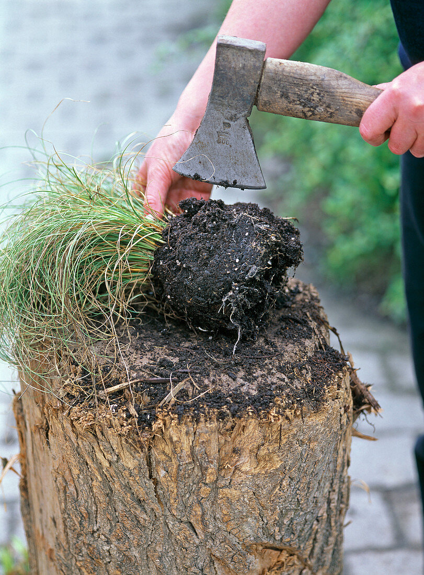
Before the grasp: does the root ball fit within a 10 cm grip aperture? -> Nope
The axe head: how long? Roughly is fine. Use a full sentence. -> At full length, the axe head measures close to 16 cm.
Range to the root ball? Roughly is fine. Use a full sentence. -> The distance between the lens and the root ball is 76 cm.
